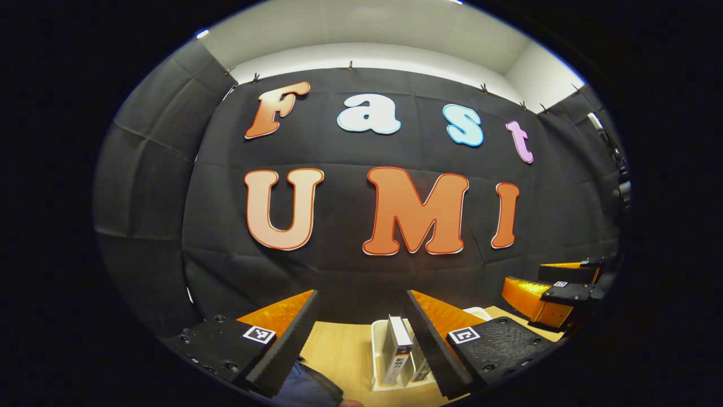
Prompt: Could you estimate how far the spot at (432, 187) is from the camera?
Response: 23.3 in

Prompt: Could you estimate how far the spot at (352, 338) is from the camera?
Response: 21.0 in

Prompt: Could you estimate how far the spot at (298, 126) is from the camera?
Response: 22.9 in

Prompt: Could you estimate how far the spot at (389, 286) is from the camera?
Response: 24.2 in

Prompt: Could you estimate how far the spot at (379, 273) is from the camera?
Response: 23.8 in

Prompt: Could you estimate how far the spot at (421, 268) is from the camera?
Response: 23.9 in

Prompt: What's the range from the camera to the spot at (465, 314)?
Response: 3.3 in

